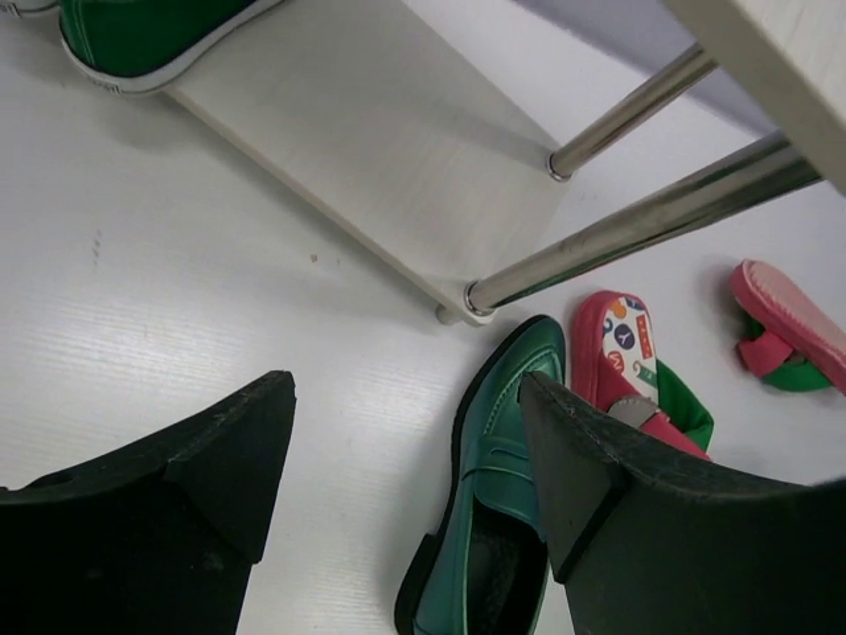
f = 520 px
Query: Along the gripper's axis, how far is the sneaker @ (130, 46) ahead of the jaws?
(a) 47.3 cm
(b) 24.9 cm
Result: (b)
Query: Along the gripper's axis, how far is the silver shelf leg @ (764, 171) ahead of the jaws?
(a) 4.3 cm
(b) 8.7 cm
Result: (b)
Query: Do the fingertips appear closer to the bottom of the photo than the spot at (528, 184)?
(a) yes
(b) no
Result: (a)
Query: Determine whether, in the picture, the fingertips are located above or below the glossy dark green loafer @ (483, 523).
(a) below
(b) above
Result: (b)
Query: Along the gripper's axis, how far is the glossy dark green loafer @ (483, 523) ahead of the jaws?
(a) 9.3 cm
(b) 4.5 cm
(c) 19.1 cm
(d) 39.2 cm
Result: (b)
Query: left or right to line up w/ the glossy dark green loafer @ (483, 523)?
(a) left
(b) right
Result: (b)
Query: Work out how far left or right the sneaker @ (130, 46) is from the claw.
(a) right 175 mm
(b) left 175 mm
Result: (b)
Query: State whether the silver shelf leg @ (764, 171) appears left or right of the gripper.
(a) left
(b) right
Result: (b)
